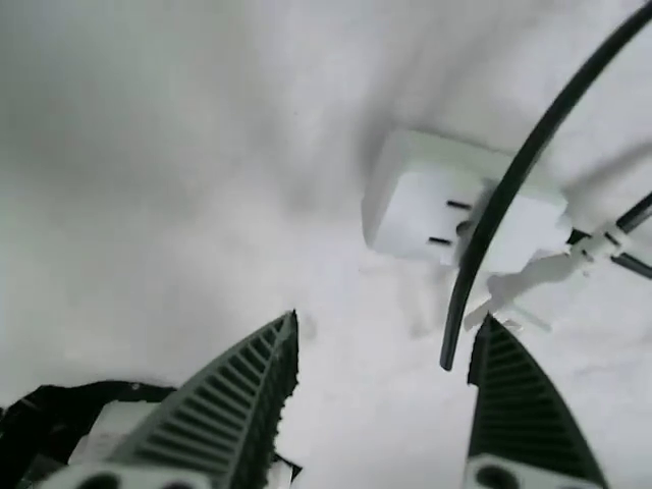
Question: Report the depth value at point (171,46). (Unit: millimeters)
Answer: 119 mm, roughly.

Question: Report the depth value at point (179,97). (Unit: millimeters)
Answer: 127 mm, roughly.

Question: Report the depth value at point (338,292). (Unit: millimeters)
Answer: 167 mm, roughly.

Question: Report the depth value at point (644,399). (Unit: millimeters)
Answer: 193 mm, roughly.

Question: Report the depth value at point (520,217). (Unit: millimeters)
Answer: 119 mm, roughly.

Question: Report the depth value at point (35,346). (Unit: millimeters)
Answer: 208 mm, roughly.

